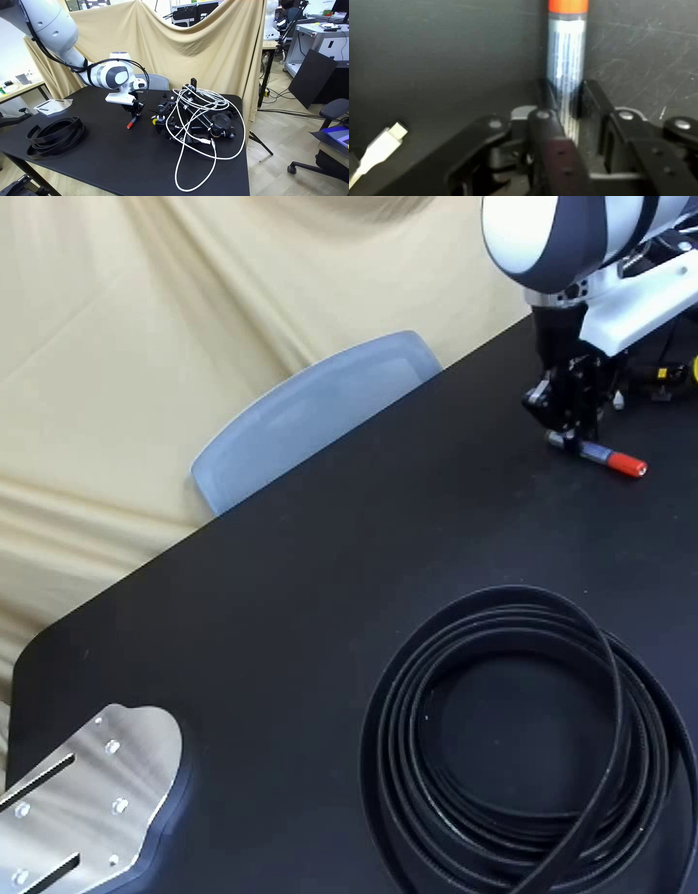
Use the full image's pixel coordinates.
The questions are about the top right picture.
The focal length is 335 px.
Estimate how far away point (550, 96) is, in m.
0.148
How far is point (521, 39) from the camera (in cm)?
17.1
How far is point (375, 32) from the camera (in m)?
0.165
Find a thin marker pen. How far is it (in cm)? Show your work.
Location: (566, 50)
Edges: (548, 33), (585, 36)
Size in pixels = √((585 - 548)² + (36 - 33)²) = 37 px
Physical size ≈ 1.8 cm
Distance = focal length × physical size / size in pixels = 335 × 1.8 / 37 = 16.3 cm
